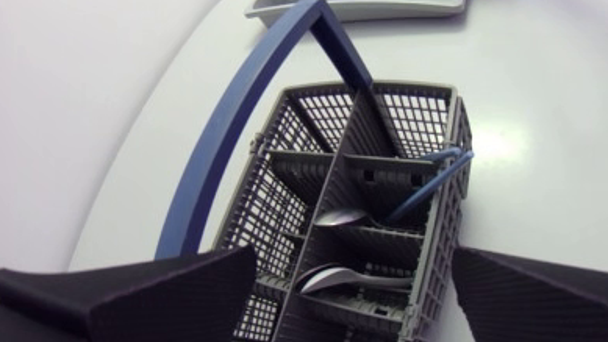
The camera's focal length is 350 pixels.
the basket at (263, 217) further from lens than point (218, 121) yes
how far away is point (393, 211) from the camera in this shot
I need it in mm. 277 mm
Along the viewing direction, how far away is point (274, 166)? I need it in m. 0.292 m
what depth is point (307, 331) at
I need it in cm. 22.3 cm
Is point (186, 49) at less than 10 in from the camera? no
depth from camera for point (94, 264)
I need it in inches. 20.1 in
